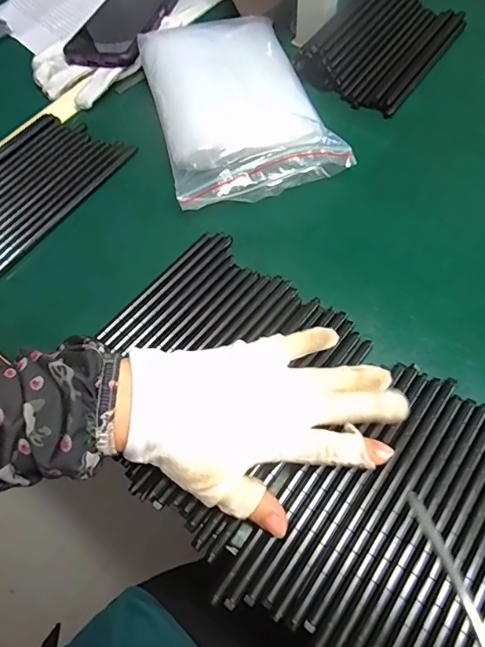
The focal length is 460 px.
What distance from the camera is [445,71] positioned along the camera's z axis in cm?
46.5

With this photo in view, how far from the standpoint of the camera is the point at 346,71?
17.63 inches

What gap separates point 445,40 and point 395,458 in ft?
1.458

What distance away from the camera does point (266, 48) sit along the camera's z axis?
463 mm

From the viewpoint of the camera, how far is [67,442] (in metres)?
0.228

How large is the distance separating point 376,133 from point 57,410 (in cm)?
36.7

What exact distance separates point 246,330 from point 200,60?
0.279 m

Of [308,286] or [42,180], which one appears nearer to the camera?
[308,286]

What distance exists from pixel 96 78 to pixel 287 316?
331 mm

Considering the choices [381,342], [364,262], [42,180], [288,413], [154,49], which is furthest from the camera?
[154,49]

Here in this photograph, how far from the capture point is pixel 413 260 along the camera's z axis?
362 millimetres

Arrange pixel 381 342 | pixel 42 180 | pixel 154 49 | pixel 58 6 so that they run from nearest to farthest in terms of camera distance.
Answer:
pixel 381 342 → pixel 42 180 → pixel 154 49 → pixel 58 6

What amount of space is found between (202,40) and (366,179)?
0.724 feet

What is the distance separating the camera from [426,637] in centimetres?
23.7

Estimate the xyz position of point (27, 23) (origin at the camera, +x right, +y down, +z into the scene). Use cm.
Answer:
(-26.1, -36.5, 55.5)

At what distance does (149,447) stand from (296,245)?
0.663ft

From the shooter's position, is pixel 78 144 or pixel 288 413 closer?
pixel 288 413

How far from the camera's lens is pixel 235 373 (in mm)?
286

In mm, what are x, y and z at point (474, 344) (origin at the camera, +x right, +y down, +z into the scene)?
(164, 15, 323)

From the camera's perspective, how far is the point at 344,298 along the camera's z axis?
1.130ft

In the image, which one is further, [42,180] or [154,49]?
[154,49]

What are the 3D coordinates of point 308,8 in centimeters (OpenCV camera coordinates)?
(6.7, -31.8, 46.0)

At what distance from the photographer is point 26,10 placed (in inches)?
22.40
